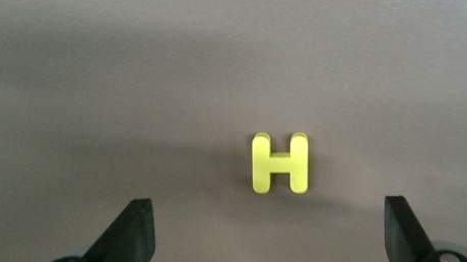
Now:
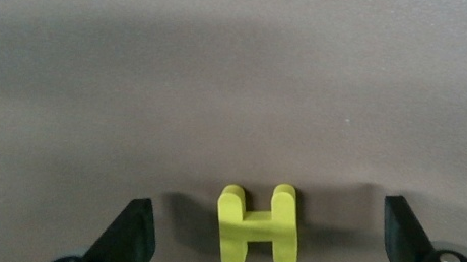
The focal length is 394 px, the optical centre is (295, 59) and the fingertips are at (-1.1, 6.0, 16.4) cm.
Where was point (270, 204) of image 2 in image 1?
[289, 147]
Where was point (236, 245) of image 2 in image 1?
[263, 174]
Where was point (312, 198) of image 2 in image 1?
[320, 142]
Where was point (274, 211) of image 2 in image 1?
[292, 152]
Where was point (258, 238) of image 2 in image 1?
[279, 170]
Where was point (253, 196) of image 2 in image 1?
[276, 141]
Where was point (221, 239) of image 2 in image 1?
[253, 169]
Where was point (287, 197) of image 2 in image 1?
[302, 140]
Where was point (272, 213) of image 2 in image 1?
[291, 153]
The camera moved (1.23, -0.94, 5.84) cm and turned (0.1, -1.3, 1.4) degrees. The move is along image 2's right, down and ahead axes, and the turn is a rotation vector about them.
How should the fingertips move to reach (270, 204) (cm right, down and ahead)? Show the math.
Match in image 1: (289, 147)
Lens distortion: small
Without the rotation = (289, 147) rotated by (-0.1, 1.3, -1.4) degrees = (300, 148)
Parallax in y = 148 − 204 = -56 px
Pixels from centre = 148 − 59 = 89 px
Depth = (focal length × move down − pixels from centre × move ahead) / parallax = (394 × (-0.94) − 89 × 5.84) / (-56) = (-370.36 − 519.76) / (-56) = -890.12 / (-56) = 15.9 cm
Right of the camera = (x − centre x) × depth / focal length = (270 − 295) × 15.9 / 394 = -1.0 cm
Down from the camera = (y − centre y) × depth / focal length = (204 − 59) × 15.9 / 394 = 5.9 cm
Offset = (right, down, depth) − fingertips = (-1.0, 5.9, 15.9) − (-1.1, 6.0, 16.4) = (0.1, -0.1, -0.5) cm
Between the fingers? yes
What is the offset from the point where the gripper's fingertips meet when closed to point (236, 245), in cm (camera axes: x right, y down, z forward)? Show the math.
Match in image 1: (263, 174)
Lens distortion: small
Without the rotation = (263, 174) rotated by (-0.1, 1.3, -1.4) degrees = (275, 175)
Parallax in y = 175 − 245 = -70 px
Pixels from centre = 175 − 59 = 116 px
Depth = (focal length × move down − pixels from centre × move ahead) / parallax = (394 × (-0.94) − 116 × 5.84) / (-70) = (-370.36 − 677.44) / (-70) = -1047.8 / (-70) = 15.0 cm
Right of the camera = (x − centre x) × depth / focal length = (236 − 295) × 15.0 / 394 = -2.2 cm
Down from the camera = (y − centre y) × depth / focal length = (245 − 59) × 15.0 / 394 = 7.1 cm
Offset = (right, down, depth) − fingertips = (-2.2, 7.1, 15.0) − (-1.1, 6.0, 16.4) = (-1.1, 1.1, -1.4) cm
Between the fingers? yes
